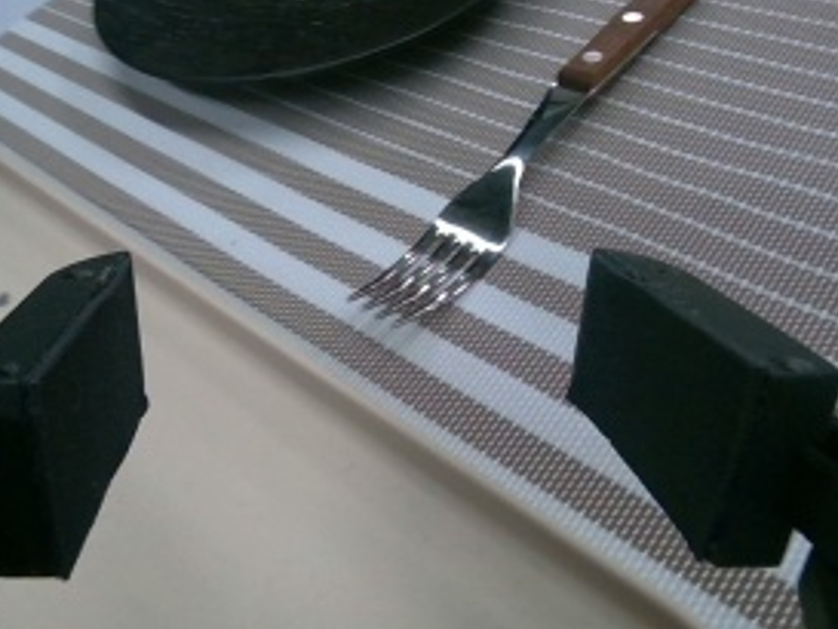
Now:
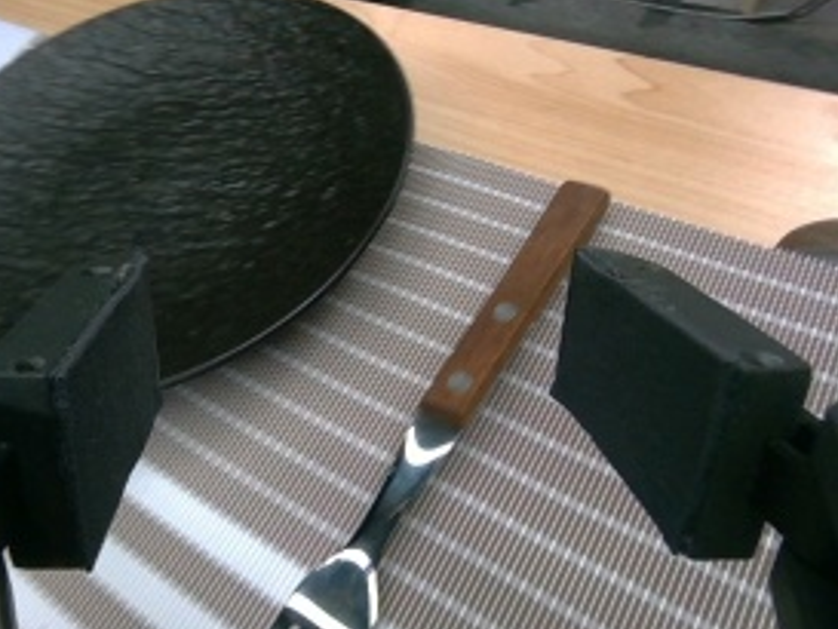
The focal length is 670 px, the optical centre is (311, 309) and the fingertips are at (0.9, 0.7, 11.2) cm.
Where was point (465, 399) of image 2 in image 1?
[595, 71]
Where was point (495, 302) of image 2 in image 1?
[626, 11]
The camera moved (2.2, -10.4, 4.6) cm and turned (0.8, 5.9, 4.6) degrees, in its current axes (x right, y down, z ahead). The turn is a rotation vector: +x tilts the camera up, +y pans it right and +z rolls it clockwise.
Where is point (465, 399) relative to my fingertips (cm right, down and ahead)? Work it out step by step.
In image 1: (595, 71)
Lens distortion: small
With the camera's turn undone = (595, 71) rotated by (-0.8, -5.9, -4.6) degrees = (497, 71)
Shift in y = 71 - 399 = -328 px
Pixels from centre = 71 - 309 = -238 px
Depth = (focal length * move down - pixels from centre * move ahead) / shift = (670 * (-10.4) - (-238) * 4.6) / (-328) = (-6968 - (-1094.8)) / (-328) = -5873.2 / (-328) = 17.9 cm
Right of the camera = (x - centre x) * depth / focal length = (465 - 311) * 17.9 / 670 = 4.1 cm
Down from the camera = (y - centre y) * depth / focal length = (399 - 309) * 17.9 / 670 = 2.4 cm
From the fingertips = (right, down, depth) - fingertips = (4.1, 2.4, 17.9) - (0.9, 0.7, 11.2) = (3.2, 1.7, 6.7) cm
If I closed now, would that point be between the fingertips? no
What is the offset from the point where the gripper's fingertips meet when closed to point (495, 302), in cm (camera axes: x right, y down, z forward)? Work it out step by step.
In image 1: (626, 11)
Lens distortion: small
With the camera's turn undone = (626, 11) rotated by (-0.8, -5.9, -4.6) degrees = (521, 13)
Shift in y = 13 - 302 = -289 px
Pixels from centre = 13 - 309 = -296 px
Depth = (focal length * move down - pixels from centre * move ahead) / shift = (670 * (-10.4) - (-296) * 4.6) / (-289) = (-6968 - (-1361.6)) / (-289) = -5606.4 / (-289) = 19.4 cm
Right of the camera = (x - centre x) * depth / focal length = (495 - 311) * 19.4 / 670 = 5.3 cm
Down from the camera = (y - centre y) * depth / focal length = (302 - 309) * 19.4 / 670 = -0.2 cm
From the fingertips = (right, down, depth) - fingertips = (5.3, -0.2, 19.4) - (0.9, 0.7, 11.2) = (4.4, -0.9, 8.2) cm
If I closed now, would that point be between the fingertips? no
